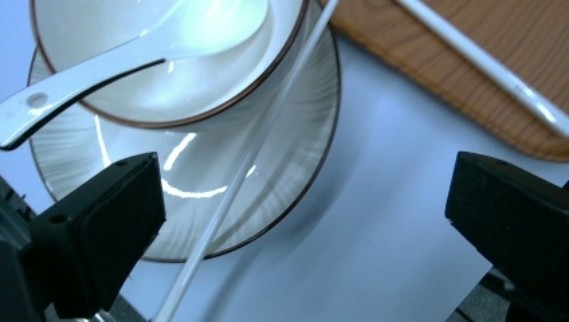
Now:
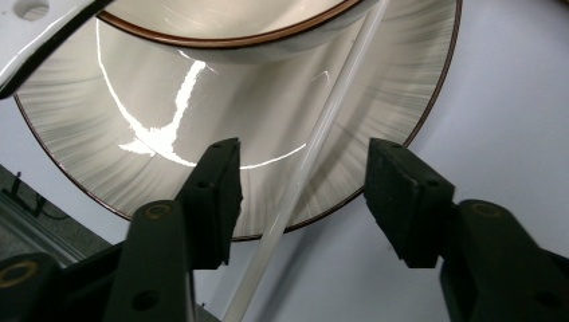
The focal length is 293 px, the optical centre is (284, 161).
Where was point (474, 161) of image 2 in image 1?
[374, 216]
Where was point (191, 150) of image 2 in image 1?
hidden
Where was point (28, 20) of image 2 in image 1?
[33, 107]
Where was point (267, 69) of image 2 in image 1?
[217, 131]
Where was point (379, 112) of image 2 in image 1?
[291, 170]
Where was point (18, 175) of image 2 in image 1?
[23, 196]
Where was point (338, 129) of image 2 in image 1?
[263, 181]
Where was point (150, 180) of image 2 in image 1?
hidden
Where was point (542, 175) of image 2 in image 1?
[429, 231]
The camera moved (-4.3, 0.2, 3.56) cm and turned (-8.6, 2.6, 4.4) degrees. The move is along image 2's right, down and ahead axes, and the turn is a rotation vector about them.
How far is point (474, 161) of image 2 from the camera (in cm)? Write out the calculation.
Match in image 1: (374, 216)
Lens distortion: small
With the camera's turn undone = (374, 216) rotated by (8.6, -2.6, -4.4) degrees = (361, 165)
Parallax in x = 361 - 474 = -113 px
Pixels from centre = 361 - 284 = 77 px
Depth = (focal length * move right - pixels from centre * move ahead) / parallax = (293 * (-4.3) - 77 * 3.56) / (-113) = (-1259.9 - 274.12) / (-113) = -1534.02 / (-113) = 13.6 cm
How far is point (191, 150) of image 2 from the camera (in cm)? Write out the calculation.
Match in image 1: hidden, so can't triangulate
Depth by eye: about 14.1 cm
